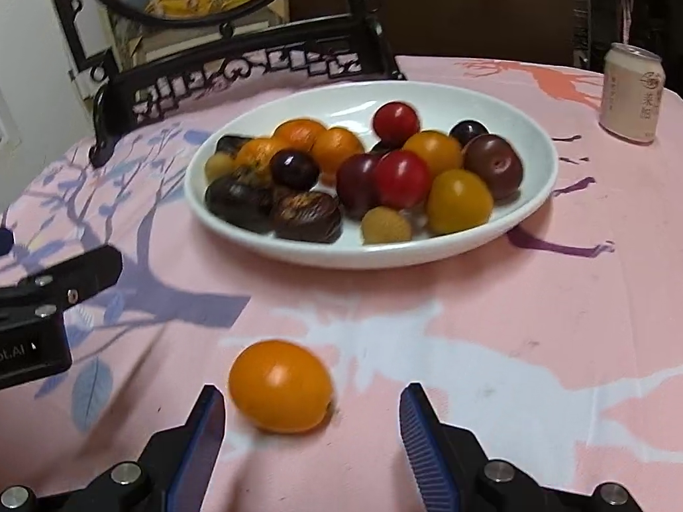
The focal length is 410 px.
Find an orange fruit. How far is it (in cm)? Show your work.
Location: (278, 383)
Edges: (241, 352), (322, 422)
Size in the image = sqrt((322 - 241)^2 + (422 - 352)^2) = 107 px
True size: about 4.1 cm
Distance from the camera = focal length * true size / size in the image = 410 * 4.1 / 107 = 15.7 cm
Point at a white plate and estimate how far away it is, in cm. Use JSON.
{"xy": [348, 104], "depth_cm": 34.6}
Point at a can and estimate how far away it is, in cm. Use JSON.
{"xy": [635, 77], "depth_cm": 24.1}
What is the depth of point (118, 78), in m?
0.43
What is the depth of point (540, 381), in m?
0.15
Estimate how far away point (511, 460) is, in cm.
13.0
